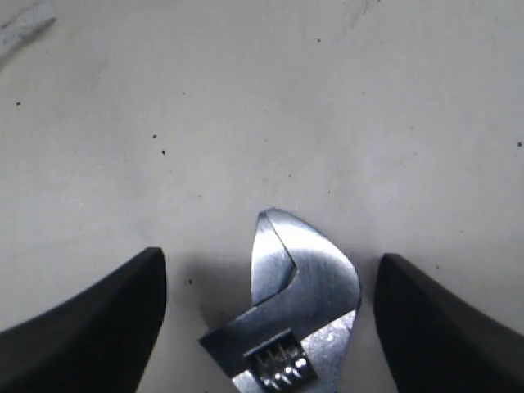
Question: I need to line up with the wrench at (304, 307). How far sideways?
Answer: That's 11 millimeters right.

